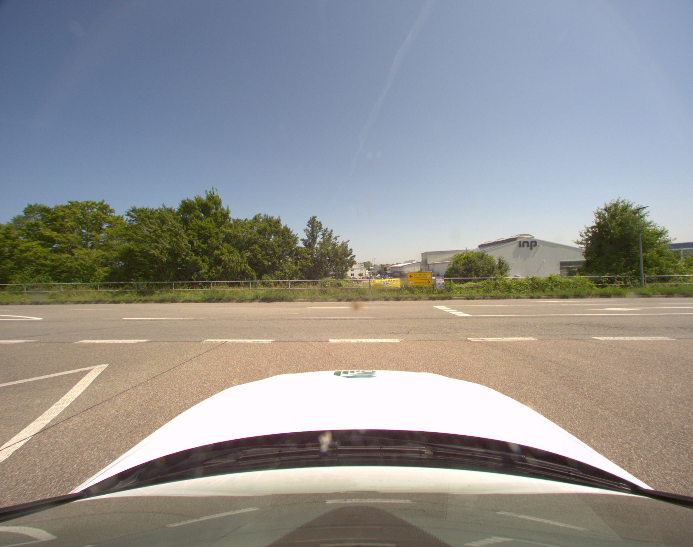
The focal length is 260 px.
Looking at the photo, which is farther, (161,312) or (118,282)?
(118,282)

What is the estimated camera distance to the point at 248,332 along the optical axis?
22.8 ft

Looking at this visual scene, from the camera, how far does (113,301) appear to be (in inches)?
662

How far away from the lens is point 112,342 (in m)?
6.09

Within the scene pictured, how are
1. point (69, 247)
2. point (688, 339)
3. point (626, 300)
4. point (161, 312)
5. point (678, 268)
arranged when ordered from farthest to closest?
point (69, 247) → point (678, 268) → point (626, 300) → point (161, 312) → point (688, 339)

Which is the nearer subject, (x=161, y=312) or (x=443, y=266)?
(x=161, y=312)

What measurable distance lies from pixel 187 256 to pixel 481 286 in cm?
2272

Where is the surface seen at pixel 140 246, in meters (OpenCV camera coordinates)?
(-17.42, -2.04, 21.38)

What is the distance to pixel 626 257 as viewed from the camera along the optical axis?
20.4 metres

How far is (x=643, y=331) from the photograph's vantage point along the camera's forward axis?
645 centimetres

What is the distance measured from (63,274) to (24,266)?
245cm

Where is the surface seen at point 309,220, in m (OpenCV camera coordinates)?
(-3.68, -4.45, 22.68)

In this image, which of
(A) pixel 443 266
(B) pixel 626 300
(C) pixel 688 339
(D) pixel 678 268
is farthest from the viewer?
(A) pixel 443 266

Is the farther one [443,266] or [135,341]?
[443,266]

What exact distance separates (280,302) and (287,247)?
789 centimetres

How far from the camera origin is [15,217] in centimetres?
2407

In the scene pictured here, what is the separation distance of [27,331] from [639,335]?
53.0ft

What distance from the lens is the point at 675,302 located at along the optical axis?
12767 mm

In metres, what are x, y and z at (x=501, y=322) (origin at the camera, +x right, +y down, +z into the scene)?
(4.54, 1.51, 7.82)

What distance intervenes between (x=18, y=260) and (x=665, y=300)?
47971 millimetres

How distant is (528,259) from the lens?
50827 millimetres

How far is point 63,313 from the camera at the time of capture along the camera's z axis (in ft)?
38.6

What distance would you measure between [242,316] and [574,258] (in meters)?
62.6
